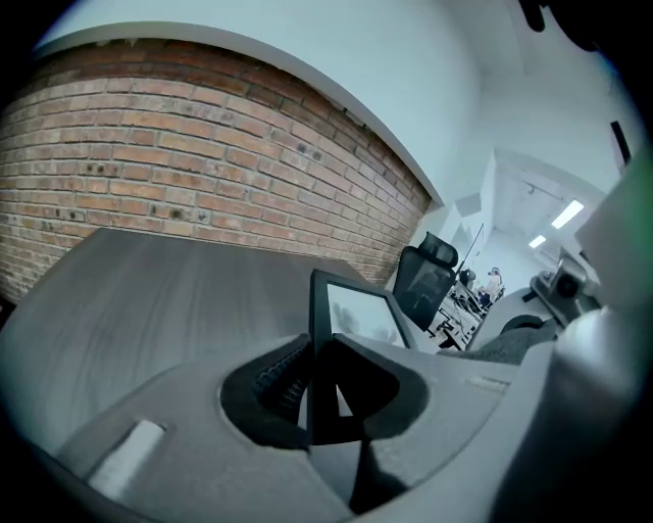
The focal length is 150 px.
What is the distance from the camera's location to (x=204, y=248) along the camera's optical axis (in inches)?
18.67

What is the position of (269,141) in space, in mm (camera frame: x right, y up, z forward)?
(-195, 429, 459)

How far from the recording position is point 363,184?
0.746 m

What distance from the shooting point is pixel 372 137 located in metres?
0.627

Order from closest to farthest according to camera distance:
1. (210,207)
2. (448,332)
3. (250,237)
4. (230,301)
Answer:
(230,301) → (210,207) → (250,237) → (448,332)

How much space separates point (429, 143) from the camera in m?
0.622

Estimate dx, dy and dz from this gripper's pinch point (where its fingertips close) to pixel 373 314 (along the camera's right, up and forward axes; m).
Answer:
(0.047, -0.006, 0.049)

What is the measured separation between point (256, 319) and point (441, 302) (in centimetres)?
127.4

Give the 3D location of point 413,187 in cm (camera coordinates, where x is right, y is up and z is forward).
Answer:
(63.8, 51.6, 94.5)

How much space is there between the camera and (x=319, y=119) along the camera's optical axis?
0.487 meters

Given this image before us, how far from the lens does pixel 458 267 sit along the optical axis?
1.673 m

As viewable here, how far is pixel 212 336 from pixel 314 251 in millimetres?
620

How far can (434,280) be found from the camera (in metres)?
1.000

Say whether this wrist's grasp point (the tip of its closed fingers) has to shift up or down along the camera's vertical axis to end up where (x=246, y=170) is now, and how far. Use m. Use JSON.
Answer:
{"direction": "up", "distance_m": 0.377}

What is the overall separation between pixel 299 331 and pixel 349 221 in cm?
64.1

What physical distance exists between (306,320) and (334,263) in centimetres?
48.5

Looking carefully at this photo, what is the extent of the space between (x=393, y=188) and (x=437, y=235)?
0.592 metres

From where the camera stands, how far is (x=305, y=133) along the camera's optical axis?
498 mm

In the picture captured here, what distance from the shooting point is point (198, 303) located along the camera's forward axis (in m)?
0.286

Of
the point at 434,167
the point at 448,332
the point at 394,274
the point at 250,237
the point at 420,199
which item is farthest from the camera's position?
the point at 394,274

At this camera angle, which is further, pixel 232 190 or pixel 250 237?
pixel 250 237

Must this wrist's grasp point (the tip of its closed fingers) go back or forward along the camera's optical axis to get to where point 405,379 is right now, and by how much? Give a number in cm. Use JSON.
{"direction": "back", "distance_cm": 6.4}

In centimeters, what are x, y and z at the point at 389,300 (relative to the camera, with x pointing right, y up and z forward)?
(8.0, -5.0, 17.7)

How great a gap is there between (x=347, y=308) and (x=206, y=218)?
1.973 feet

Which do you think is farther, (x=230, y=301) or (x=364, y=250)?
(x=364, y=250)

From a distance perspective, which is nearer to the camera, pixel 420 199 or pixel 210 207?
pixel 210 207

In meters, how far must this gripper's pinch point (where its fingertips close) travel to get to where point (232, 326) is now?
0.281
